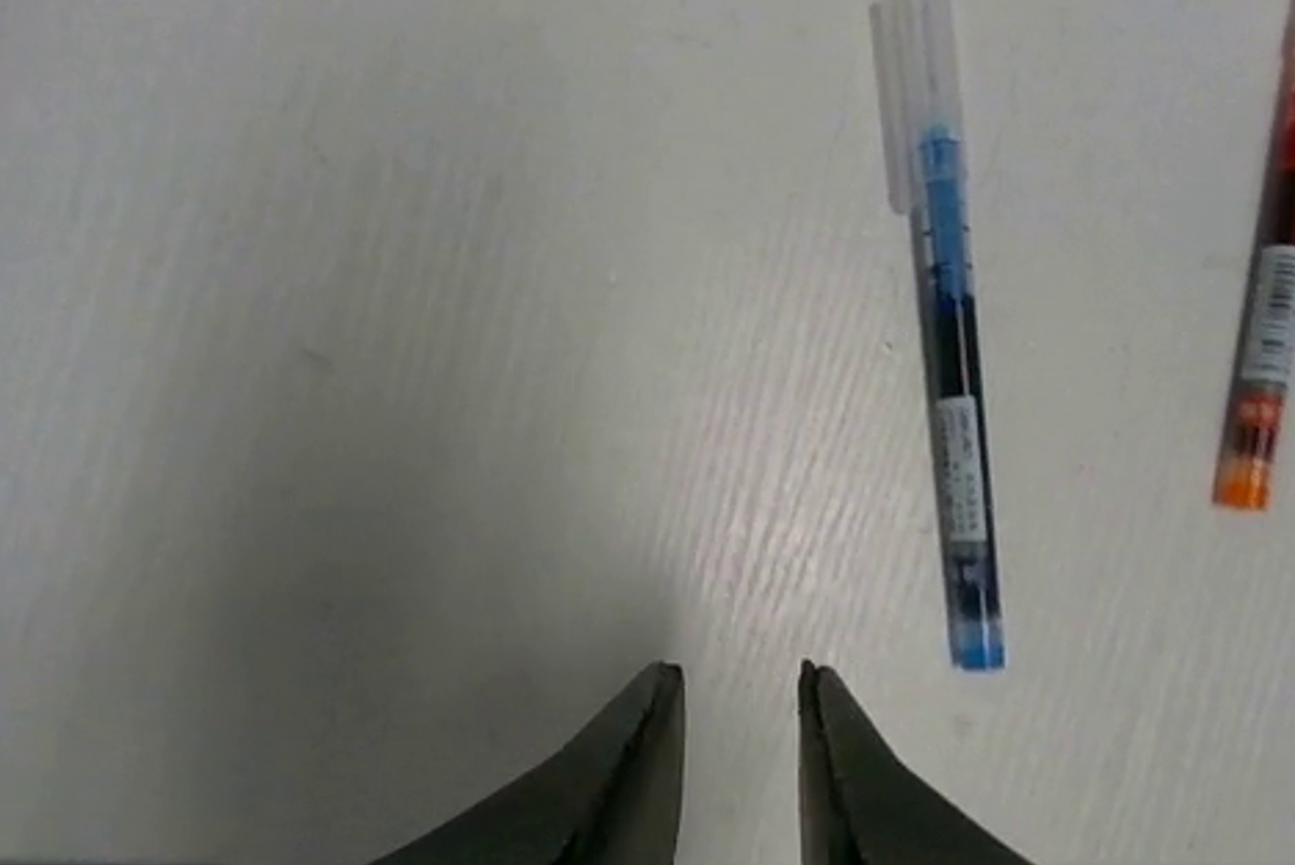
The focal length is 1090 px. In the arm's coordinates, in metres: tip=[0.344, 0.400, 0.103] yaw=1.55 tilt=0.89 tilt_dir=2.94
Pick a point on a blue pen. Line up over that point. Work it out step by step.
Blue pen: pixel (909, 20)
Where the gripper would land: (672, 642)
Offset right in the picture: about 0.047 m
Offset up in the picture: about 0.130 m
Picture right, in the arm's axes = (cos(yaw), sin(yaw)) = (cos(1.55), sin(1.55)) = (0.021, 1.000)
Picture up, in the arm's axes = (-sin(yaw), cos(yaw)) = (-1.000, 0.021)
Move = offset right * picture right + offset up * picture up = 0.047 * (0.021, 1.000) + 0.130 * (-1.000, 0.021) = (-0.129, 0.050) m
Goal = tip + move = (0.344, 0.400) + (-0.129, 0.050) = (0.215, 0.450) m
Distance to move = sqrt((-0.129)^2 + 0.050^2) = 0.138 m
Lined up already (within 0.02 m)? 0.138 >= 0.02, so no
